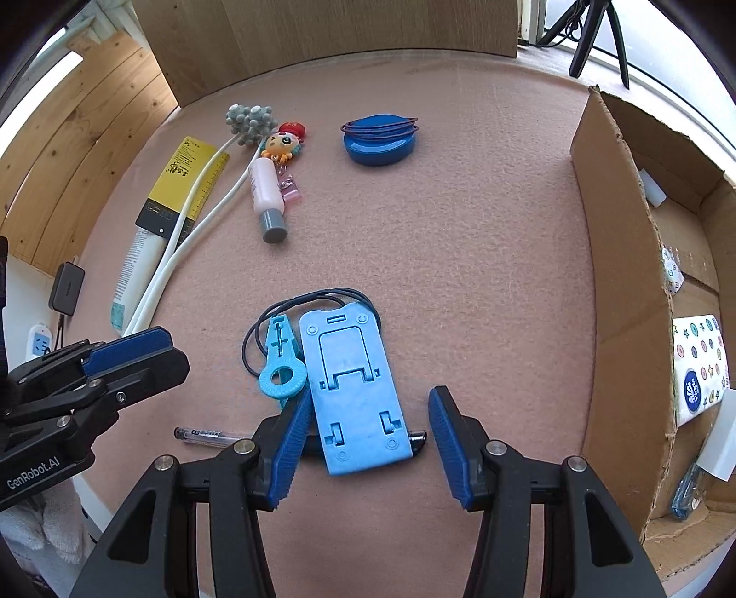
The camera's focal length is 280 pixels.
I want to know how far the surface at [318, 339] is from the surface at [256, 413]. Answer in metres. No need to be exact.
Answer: 0.06
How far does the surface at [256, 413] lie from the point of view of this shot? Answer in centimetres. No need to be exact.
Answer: 14
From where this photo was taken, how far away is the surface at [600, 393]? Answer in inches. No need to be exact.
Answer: 4
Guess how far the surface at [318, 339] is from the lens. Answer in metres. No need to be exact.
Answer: 0.13
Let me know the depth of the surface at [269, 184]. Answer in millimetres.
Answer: 161
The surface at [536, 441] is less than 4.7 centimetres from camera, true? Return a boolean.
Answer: False
